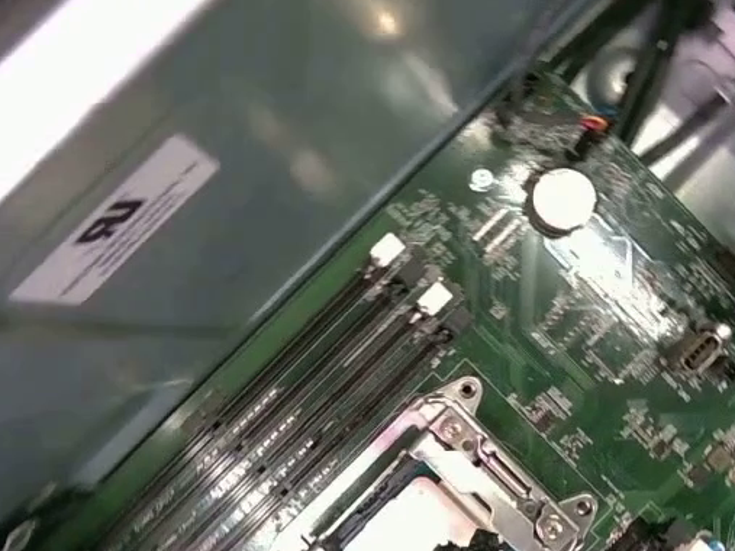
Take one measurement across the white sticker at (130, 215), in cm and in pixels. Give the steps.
True size: about 3.1 cm
Edges: (42, 302), (198, 149)
Size in pixels = sqrt((198 - 42)^2 + (302 - 149)^2) = 219 px
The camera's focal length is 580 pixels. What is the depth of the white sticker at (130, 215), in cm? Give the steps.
Distance = focal length * true size / size in pixels = 580 * 3.1 / 219 = 8.2 cm
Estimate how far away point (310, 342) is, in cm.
18.8
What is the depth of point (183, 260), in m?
0.106
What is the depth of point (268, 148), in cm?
9.8
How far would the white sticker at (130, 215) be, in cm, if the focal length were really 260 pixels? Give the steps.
Distance = focal length * true size / size in pixels = 260 * 3.1 / 219 = 3.7 cm
